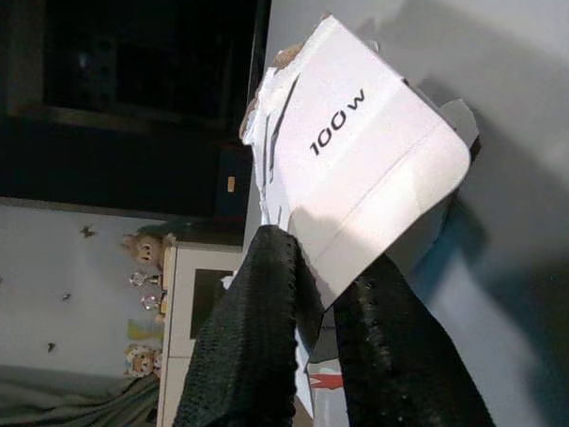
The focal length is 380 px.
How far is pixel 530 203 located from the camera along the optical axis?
0.079 metres

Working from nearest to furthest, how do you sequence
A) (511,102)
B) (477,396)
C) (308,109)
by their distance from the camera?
(477,396) < (511,102) < (308,109)

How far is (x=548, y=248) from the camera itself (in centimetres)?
7.6

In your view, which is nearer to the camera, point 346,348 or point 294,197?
point 346,348

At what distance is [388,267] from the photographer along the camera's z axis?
0.077 meters

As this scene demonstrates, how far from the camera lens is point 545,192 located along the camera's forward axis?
0.252 ft

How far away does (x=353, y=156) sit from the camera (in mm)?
82

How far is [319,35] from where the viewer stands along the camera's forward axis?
12.6 centimetres

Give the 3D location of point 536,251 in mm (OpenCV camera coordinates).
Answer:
(52, 8, 78)

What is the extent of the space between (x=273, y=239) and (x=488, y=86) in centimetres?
6.1

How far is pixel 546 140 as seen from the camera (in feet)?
0.253

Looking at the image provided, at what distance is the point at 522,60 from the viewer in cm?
8.3

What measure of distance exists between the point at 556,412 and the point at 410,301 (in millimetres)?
36

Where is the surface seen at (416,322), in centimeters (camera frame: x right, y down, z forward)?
(2.3, 1.9, 6.8)

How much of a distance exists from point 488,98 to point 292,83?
0.214 feet

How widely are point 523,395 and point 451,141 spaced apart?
55mm

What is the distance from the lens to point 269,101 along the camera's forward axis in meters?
0.146

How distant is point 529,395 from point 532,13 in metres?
0.082

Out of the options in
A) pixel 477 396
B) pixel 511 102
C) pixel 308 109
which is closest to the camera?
pixel 477 396

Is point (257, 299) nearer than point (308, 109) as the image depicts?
Yes

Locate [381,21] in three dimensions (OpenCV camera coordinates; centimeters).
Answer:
(4.2, -8.2, 16.2)

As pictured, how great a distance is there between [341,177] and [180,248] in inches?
43.88

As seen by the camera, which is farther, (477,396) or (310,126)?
(310,126)
